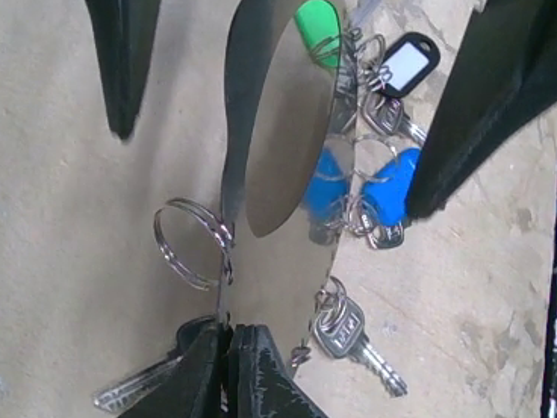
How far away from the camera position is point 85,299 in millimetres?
215

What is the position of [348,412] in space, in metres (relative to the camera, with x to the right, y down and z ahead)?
(0.028, 0.081, 0.255)

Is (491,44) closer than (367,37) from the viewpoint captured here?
Yes

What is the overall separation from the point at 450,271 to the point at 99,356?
0.539 ft

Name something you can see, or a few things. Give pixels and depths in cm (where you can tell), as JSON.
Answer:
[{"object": "silver key", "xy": [351, 335], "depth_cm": 26.2}, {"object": "small split ring", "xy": [186, 241]}]

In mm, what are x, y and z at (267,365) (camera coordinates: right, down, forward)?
(-2, 29, 120)

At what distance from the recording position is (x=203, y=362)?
120 mm

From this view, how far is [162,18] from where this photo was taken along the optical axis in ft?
0.837

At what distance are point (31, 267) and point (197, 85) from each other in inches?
3.75

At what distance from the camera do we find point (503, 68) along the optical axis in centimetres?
14.1

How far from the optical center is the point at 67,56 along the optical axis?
23.2 centimetres

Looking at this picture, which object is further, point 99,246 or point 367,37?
point 367,37

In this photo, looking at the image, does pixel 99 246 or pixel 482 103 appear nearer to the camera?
pixel 482 103

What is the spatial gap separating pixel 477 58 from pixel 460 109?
0.041 feet

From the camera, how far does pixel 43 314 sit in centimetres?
20.7

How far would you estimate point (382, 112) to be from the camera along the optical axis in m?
0.301

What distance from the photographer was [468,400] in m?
0.287

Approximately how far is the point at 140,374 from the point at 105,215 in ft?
0.183
